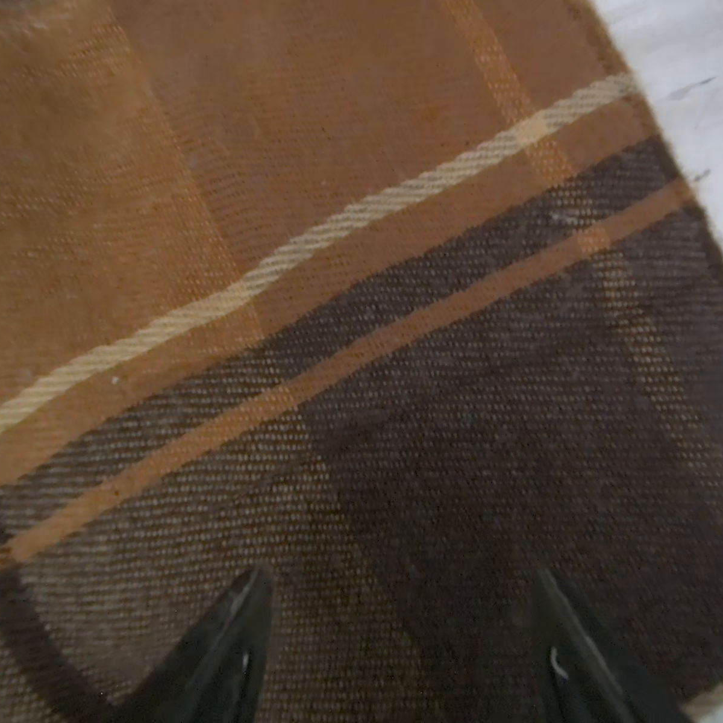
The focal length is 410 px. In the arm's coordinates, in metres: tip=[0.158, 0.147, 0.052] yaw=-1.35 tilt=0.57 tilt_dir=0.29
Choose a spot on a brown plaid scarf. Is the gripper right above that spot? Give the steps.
Brown plaid scarf: pixel (289, 290)
Going straight down, the gripper lands at: (408, 570)
Offset right in the picture ≈ -0.033 m
Offset up in the picture ≈ 0.071 m
Picture right, in the arm's axes = (cos(yaw), sin(yaw)) = (cos(-1.35), sin(-1.35)) = (0.219, -0.976)
Picture up, in the arm's axes = (-sin(yaw), cos(yaw)) = (0.976, 0.219)
Move = offset right × picture right + offset up × picture up = -0.033 × (0.219, -0.976) + 0.071 × (0.976, 0.219) = (0.062, 0.048) m
New position = tip + move = (0.158, 0.147) + (0.062, 0.048) = (0.220, 0.195) m
Distance to move = √(0.062² + 0.048²) = 0.078 m
Lined up (within 0.02 m)? 0.078 ≥ 0.02, so no
